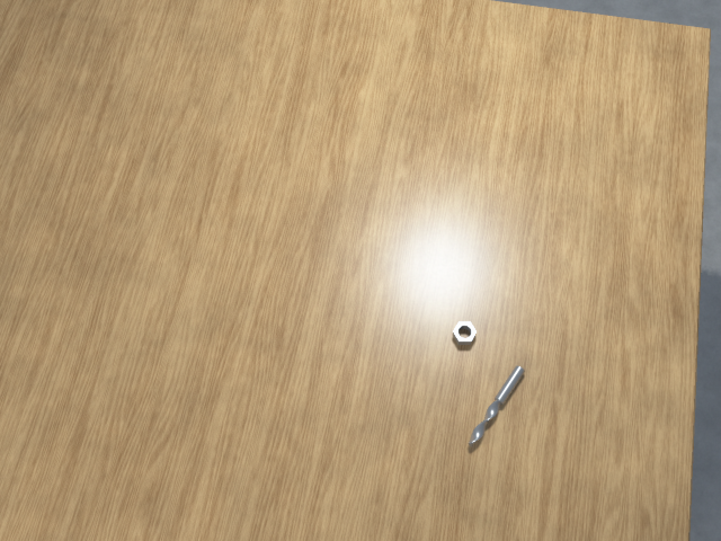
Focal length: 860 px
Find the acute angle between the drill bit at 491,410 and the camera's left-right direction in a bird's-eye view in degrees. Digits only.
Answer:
55
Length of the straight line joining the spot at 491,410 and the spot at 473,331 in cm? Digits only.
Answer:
7.5
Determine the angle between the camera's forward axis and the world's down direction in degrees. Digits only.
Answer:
23
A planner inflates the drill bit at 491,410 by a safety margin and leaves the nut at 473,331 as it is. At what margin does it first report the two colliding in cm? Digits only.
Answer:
4.6
